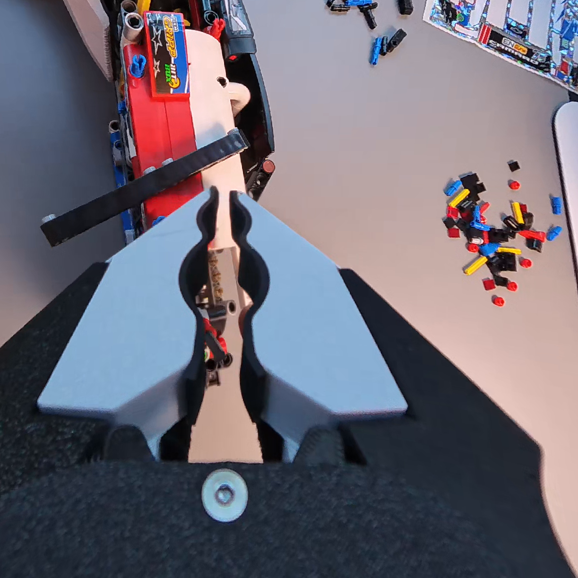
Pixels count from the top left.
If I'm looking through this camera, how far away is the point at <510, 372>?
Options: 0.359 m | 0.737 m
0.359 m
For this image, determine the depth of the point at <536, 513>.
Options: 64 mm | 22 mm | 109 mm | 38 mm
64 mm
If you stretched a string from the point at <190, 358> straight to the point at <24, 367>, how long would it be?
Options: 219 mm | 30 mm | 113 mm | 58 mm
30 mm
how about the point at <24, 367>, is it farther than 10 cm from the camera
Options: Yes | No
No
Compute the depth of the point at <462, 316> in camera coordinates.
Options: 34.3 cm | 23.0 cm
34.3 cm
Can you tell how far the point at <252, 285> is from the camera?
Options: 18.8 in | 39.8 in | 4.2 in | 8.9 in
4.2 in
